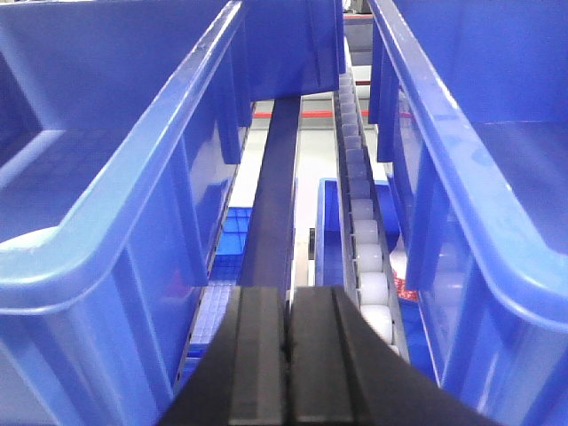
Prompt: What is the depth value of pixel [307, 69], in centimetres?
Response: ~60.4 centimetres

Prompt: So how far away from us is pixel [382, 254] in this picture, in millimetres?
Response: ~399 millimetres

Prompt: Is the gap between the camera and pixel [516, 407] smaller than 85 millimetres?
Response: No

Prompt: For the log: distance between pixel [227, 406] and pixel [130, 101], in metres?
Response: ~0.569 metres

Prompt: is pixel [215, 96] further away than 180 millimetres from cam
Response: Yes

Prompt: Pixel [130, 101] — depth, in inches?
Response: ~22.9 inches

